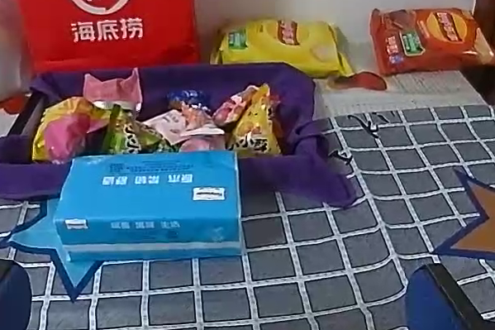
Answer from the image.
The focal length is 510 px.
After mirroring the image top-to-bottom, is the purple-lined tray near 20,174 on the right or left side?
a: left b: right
a
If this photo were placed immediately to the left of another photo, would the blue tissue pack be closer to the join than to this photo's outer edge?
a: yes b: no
b
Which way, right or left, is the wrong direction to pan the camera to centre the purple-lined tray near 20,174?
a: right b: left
a
